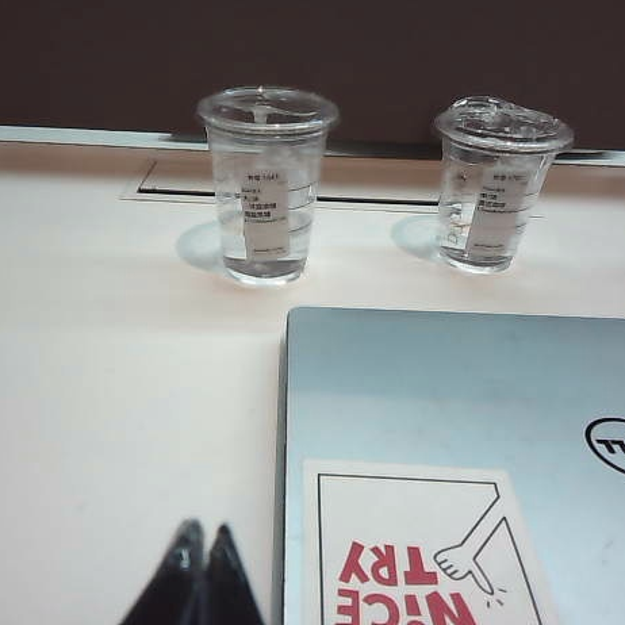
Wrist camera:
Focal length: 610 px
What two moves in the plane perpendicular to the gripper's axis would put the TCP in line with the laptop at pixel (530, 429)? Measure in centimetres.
13.5 centimetres to the right / 11.9 centimetres down
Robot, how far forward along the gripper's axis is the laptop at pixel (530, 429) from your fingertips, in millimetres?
168 millimetres
